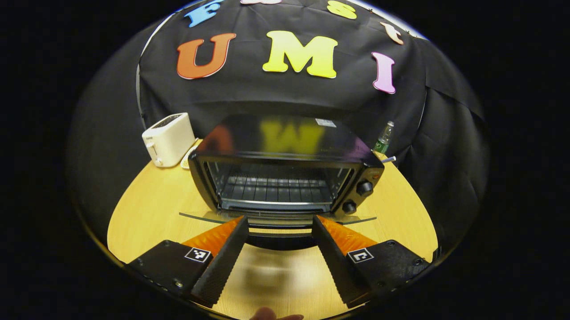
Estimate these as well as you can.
**Question:** depth check: the white toaster seen at (168, 139) vs the black oven seen at (285, 138), which is farther
**Answer:** white toaster

**Question:** At what distance from the camera does the spot at pixel (292, 232) appear (centimeters)? A rough figure will do. Leave out the unit.
**Answer:** 27

**Question:** If you measured from the camera, would the spot at pixel (170, 152) or the spot at pixel (239, 203) be closer?
**Answer:** spot at pixel (239, 203)

**Question:** In terms of depth, which comes first from the camera: the spot at pixel (203, 248) or the spot at pixel (200, 74)?
**Answer:** spot at pixel (203, 248)

**Question:** depth from camera for the spot at pixel (289, 232)
[centimeters] A rough figure will do. Leave out the unit.
**Answer:** 27

